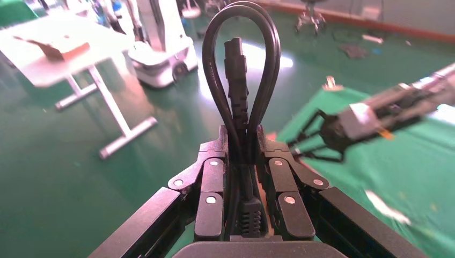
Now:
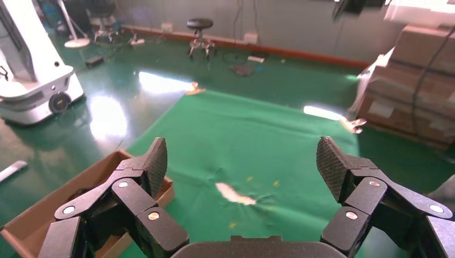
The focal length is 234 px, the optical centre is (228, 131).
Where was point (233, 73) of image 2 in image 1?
[343, 54]
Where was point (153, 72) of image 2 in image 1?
[256, 46]
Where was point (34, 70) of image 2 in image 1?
[165, 41]
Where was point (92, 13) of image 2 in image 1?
out of view
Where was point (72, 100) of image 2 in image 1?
[188, 69]
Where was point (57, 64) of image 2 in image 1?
[181, 36]
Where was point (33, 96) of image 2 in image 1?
[163, 64]
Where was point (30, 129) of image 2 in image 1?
[157, 92]
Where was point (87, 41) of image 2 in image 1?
[198, 10]
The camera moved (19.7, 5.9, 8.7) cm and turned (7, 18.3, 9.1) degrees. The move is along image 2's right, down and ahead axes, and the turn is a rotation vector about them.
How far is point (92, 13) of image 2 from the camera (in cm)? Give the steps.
Same point in image 1: out of view, so can't triangulate
Estimated depth ≈ 355.2 cm
